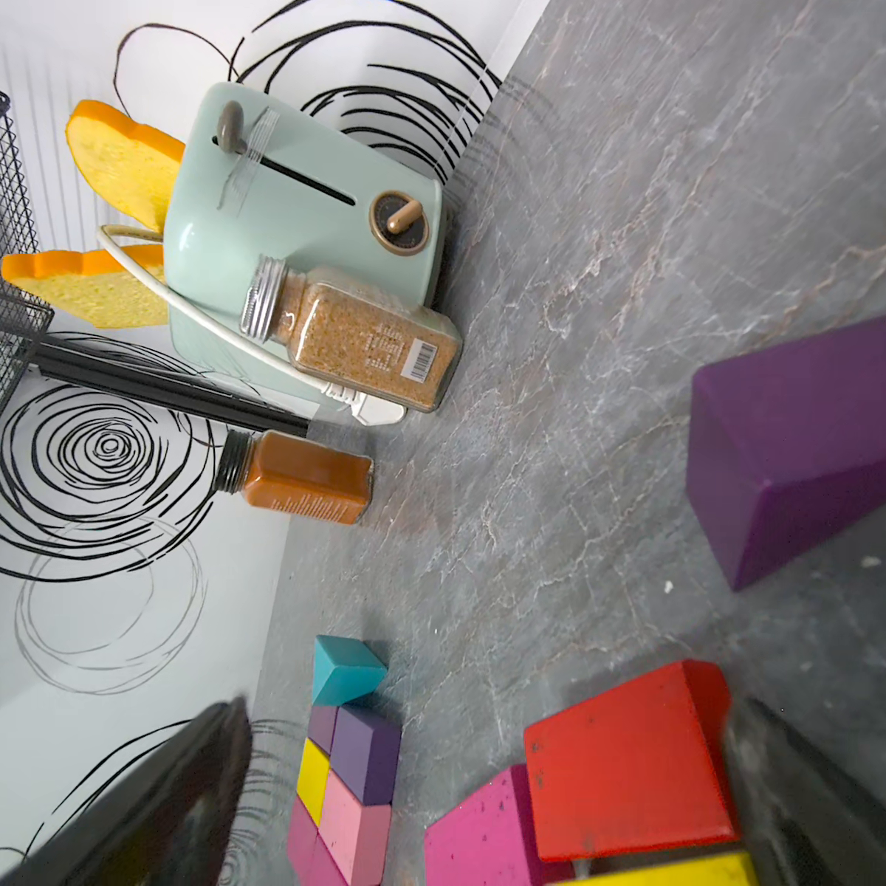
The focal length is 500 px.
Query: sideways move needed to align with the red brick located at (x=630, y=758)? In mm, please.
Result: right by 31
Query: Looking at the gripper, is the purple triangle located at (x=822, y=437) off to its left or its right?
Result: right
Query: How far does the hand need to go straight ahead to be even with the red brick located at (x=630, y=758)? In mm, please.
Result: 7
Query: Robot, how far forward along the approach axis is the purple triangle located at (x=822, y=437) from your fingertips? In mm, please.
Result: 14
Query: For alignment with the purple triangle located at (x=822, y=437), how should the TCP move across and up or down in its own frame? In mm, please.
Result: right by 56, then up by 51
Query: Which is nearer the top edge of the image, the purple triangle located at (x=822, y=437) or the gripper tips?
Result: the purple triangle located at (x=822, y=437)
